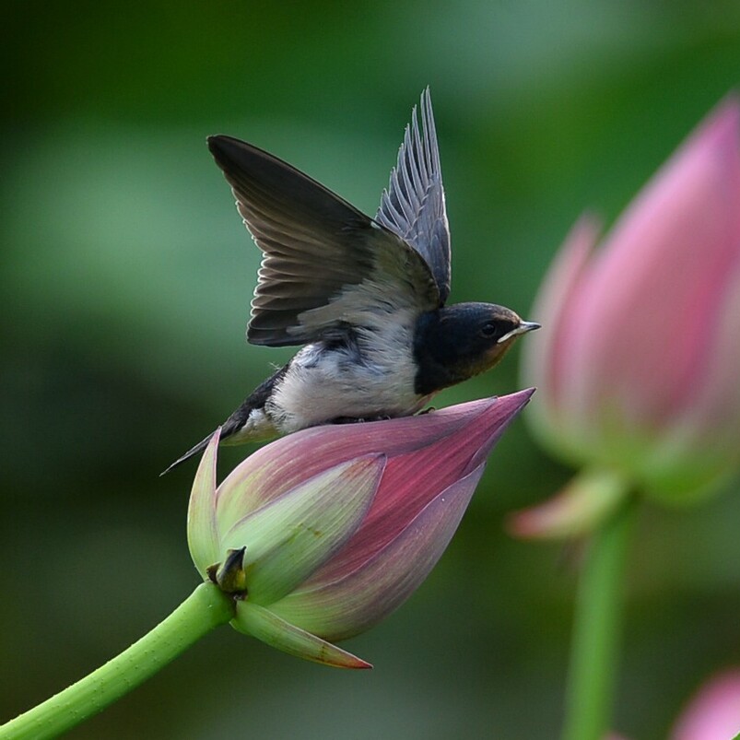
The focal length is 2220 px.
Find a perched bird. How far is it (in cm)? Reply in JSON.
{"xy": [355, 294], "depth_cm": 67.7}
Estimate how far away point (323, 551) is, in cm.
64.1
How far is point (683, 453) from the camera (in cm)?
99.0
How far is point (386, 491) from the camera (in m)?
0.647
